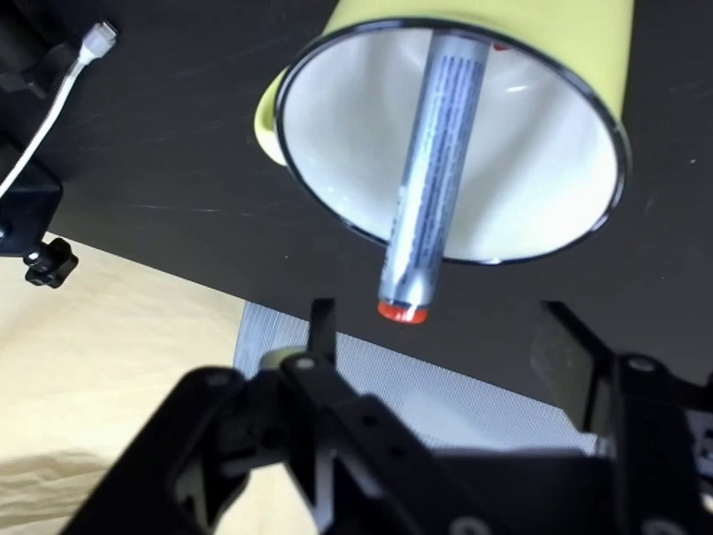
distance from camera to the mug at (337, 133)? Tell me briefly. -> Roughly 16.1 cm.
Need to know if the surface at (297, 117) is further from the camera than the surface at (157, 397). (Y/N) -> N
How far back from the lens is the surface at (218, 359)? Tell me briefly. -> 76.2 cm.
Quick one: depth of the surface at (370, 371)? Answer in a sentence. -> I'd say 58.4 cm.
I want to know how far the surface at (639, 284) is from the camera. Answer in a sentence. -> I'd estimate 33.0 cm.
